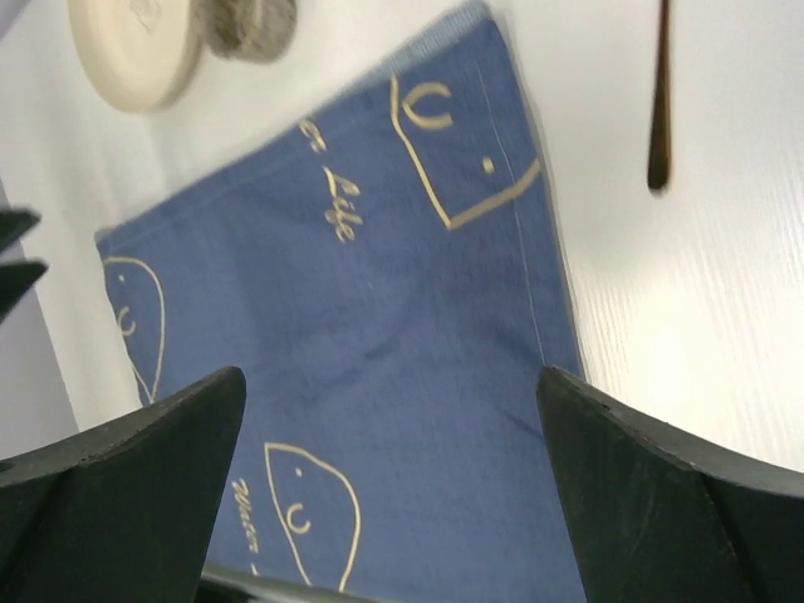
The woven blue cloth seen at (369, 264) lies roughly 23 centimeters from the fingertips.
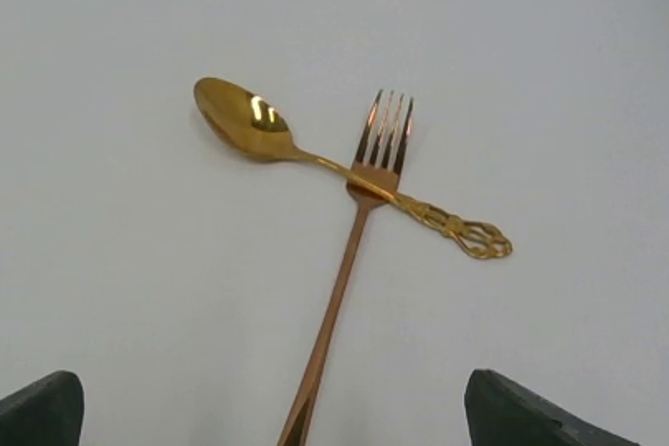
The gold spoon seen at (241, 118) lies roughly 18 centimeters from the fingertips.
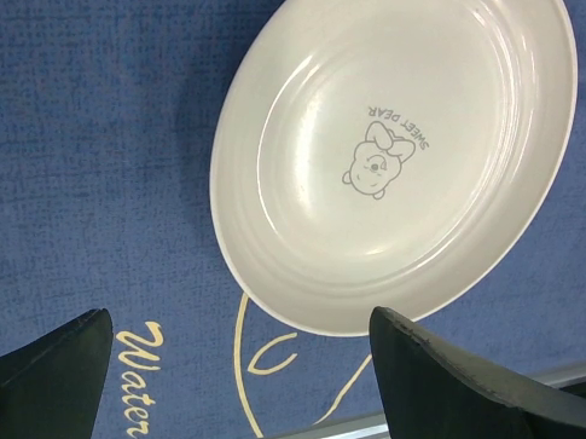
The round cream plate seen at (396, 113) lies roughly 15 centimeters from the fingertips.
